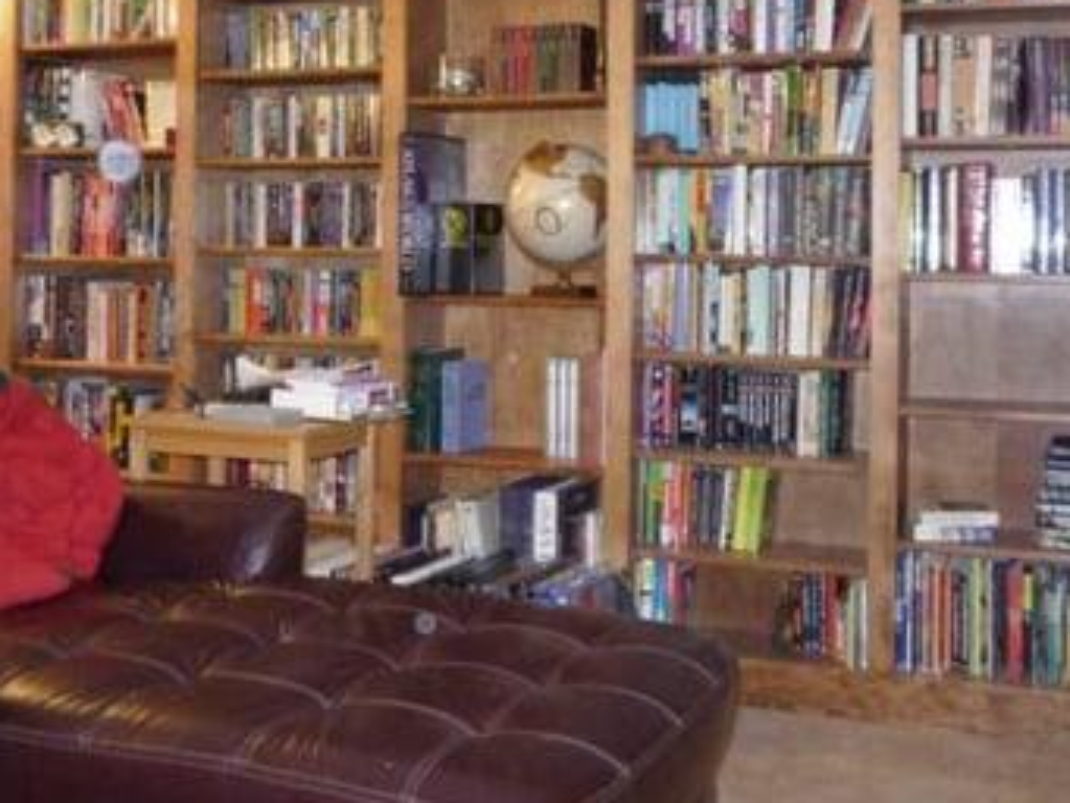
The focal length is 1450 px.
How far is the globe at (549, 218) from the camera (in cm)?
363.7
